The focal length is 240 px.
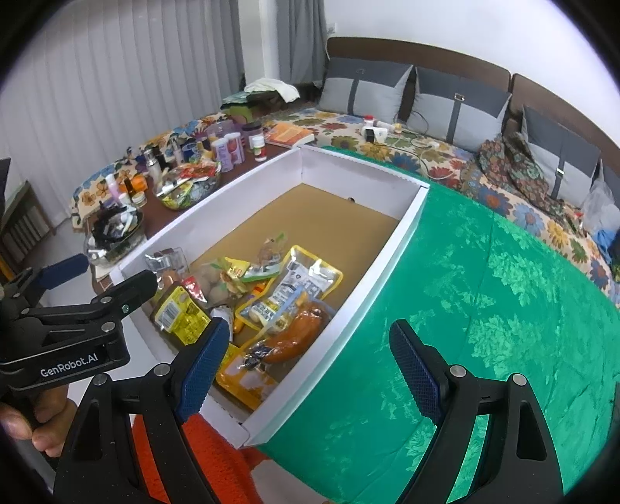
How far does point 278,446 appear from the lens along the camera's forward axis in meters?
0.218

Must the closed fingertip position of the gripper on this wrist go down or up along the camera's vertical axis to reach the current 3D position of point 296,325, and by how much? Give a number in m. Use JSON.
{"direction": "down", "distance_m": 0.052}

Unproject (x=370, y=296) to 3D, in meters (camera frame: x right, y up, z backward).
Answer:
(0.093, -0.058, -0.339)

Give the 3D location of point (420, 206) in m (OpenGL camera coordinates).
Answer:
(0.192, 0.084, -0.364)

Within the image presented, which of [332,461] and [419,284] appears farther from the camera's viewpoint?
[419,284]

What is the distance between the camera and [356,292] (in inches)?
9.87

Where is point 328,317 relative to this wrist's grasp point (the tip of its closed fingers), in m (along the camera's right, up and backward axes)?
(0.028, -0.044, -0.180)

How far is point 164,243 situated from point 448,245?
0.530m

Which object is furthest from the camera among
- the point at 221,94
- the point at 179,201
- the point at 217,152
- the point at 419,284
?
the point at 221,94

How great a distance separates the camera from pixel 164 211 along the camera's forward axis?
2.200ft

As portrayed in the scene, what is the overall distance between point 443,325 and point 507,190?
859 millimetres

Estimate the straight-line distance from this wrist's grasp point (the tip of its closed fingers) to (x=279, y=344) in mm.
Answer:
171

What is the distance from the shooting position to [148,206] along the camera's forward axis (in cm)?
69.9

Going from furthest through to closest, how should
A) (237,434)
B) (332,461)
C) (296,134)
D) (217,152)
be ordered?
(296,134)
(217,152)
(332,461)
(237,434)

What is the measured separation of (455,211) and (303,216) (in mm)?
378

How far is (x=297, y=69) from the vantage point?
1382 mm

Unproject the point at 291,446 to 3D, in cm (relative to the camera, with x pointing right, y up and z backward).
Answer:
(-1.8, -22.6, -21.8)

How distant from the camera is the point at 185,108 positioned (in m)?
2.155

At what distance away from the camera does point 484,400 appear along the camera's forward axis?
0.186 ft

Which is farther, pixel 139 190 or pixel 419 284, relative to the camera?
pixel 139 190

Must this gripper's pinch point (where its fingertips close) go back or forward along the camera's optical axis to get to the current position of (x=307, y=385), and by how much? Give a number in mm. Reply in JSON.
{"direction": "forward", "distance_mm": 134}

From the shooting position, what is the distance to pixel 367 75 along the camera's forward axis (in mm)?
1125

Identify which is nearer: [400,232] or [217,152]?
[400,232]

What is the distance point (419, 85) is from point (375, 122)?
1.368 ft

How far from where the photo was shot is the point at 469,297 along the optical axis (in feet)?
1.119

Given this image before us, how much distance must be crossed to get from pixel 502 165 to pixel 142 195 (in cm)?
155.4

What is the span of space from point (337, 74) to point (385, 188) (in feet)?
4.296
